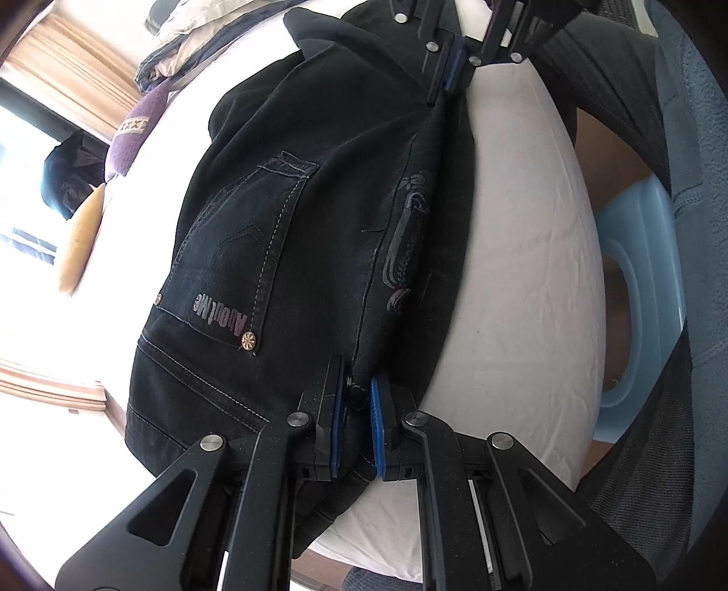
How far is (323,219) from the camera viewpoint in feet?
0.45

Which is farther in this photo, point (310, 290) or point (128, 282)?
point (128, 282)

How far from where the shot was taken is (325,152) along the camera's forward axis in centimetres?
15.2

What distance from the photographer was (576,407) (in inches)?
3.56

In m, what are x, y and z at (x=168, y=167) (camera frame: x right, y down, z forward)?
(-0.333, -0.220, 0.371)

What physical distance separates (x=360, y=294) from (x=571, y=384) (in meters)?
0.11

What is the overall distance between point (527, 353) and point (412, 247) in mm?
72

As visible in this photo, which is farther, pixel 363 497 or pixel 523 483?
pixel 363 497

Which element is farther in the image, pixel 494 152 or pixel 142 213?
pixel 142 213

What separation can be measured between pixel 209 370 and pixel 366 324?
0.268 ft

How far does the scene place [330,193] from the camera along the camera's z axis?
14.0 cm

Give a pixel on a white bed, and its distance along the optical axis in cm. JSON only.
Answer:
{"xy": [513, 255], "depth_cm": 12.1}

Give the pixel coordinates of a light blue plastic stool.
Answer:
(646, 291)

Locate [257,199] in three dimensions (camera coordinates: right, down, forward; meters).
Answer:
(-0.059, -0.055, 0.150)

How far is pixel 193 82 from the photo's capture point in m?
0.64

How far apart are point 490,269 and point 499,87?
0.15 metres

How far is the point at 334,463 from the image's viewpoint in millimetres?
63

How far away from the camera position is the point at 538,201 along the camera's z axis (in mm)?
122

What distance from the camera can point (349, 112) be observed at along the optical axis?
0.16m
